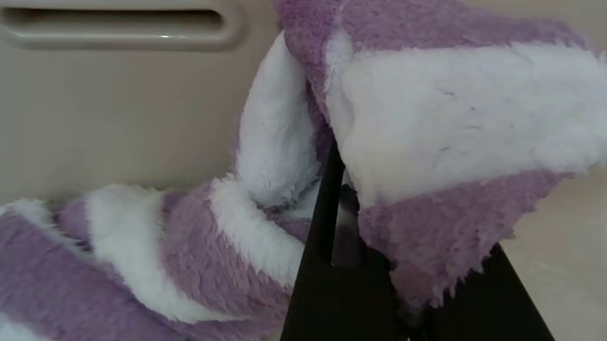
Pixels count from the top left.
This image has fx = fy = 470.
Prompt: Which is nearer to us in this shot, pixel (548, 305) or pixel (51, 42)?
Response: pixel (51, 42)

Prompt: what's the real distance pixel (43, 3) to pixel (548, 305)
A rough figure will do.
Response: 0.19 m

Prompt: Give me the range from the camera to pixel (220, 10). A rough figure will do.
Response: 0.13 m

